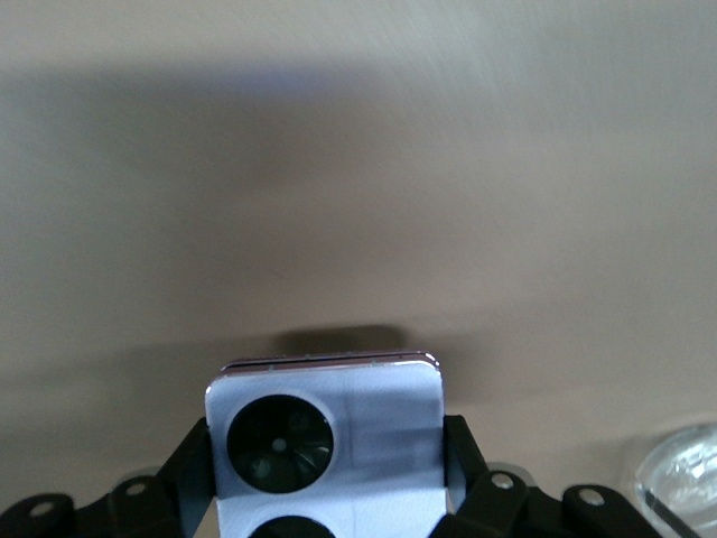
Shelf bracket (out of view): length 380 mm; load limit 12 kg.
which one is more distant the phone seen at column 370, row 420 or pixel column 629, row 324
pixel column 629, row 324

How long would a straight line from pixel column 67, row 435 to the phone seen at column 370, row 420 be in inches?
4.9 inches

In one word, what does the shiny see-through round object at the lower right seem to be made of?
Glass

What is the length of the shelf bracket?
The shelf bracket is 380 mm long.

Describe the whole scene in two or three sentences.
A pale phone with big round camera lenses is at the bottom of the picture, between the black jaws of a gripper. Behind it is a plain beige-grey surface with soft shadows across it. A clear, shiny round object is partly visible in the lower right corner.

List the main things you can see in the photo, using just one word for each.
Phone, gripper, surface, disc

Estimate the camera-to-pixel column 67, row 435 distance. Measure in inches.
6.6 inches

